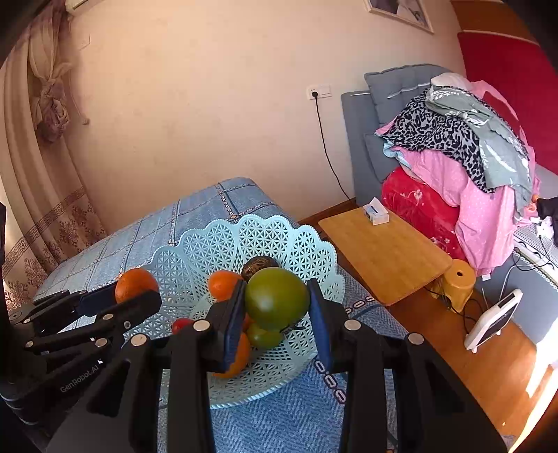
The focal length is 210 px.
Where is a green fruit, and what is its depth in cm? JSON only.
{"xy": [276, 296], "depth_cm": 10.1}
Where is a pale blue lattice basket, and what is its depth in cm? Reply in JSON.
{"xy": [183, 268], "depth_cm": 24.9}
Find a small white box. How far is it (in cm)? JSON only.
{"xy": [375, 209], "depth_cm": 100.1}
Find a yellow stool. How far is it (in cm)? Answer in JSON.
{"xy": [456, 283], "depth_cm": 69.6}
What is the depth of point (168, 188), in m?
1.130
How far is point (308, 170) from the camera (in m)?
1.400
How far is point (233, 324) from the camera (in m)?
0.083
